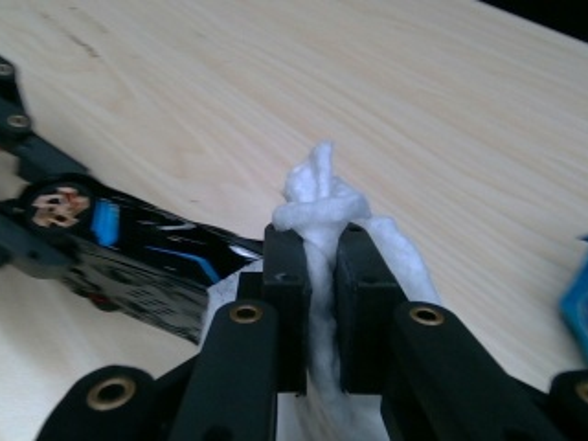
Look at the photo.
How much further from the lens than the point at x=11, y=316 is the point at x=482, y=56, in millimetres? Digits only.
172

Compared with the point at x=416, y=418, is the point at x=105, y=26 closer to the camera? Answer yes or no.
no

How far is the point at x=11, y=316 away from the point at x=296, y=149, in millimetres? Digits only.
174

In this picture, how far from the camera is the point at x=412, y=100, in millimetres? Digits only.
294

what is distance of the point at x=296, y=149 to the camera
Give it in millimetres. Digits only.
251

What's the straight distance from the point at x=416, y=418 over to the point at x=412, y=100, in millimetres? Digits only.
268

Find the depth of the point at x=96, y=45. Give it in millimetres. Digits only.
307

